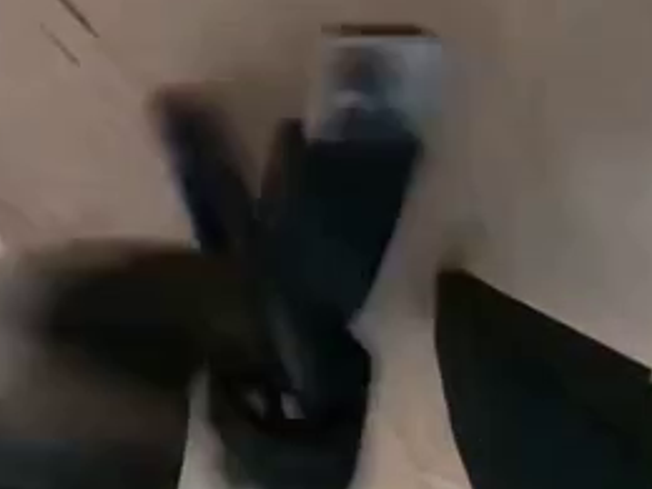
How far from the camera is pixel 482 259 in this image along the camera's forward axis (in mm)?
104

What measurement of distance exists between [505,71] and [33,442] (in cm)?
5.9

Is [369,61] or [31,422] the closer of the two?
[31,422]

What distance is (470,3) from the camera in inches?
3.26

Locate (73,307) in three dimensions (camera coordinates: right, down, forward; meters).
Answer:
(-0.036, 0.009, 0.113)

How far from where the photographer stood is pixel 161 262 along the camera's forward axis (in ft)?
0.348

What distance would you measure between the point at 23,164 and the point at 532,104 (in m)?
0.061

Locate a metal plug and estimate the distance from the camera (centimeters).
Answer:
(374, 68), 8.6 centimeters

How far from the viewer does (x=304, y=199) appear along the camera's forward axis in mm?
94

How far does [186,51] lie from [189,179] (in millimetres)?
16

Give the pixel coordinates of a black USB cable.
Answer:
[302, 282]

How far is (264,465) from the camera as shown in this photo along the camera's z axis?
0.114m

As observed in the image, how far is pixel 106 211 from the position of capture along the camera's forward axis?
0.102 m

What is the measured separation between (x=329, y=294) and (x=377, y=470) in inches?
1.70

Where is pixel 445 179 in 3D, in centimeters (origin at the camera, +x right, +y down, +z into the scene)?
(1.4, -0.8, 9.7)

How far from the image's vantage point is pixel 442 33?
0.085 meters

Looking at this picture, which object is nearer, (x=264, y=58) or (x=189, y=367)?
(x=264, y=58)

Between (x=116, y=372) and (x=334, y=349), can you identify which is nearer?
(x=116, y=372)

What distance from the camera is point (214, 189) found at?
0.318ft
